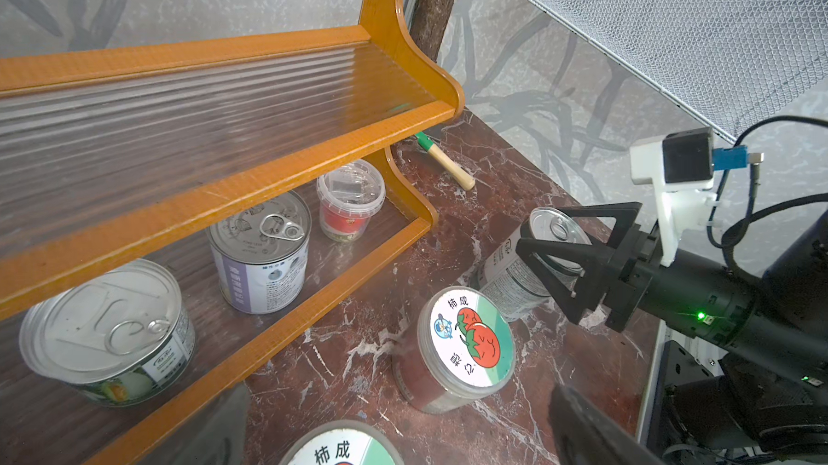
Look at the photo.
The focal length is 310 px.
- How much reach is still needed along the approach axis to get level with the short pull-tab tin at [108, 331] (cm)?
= 7.9
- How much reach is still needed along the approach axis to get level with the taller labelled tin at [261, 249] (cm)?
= 13.3
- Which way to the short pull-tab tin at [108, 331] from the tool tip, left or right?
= left
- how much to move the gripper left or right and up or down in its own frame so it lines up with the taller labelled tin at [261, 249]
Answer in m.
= 0.098 left, 0.027 down
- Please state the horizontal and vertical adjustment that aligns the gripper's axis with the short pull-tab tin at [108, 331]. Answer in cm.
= 17.4 left, 4.9 down
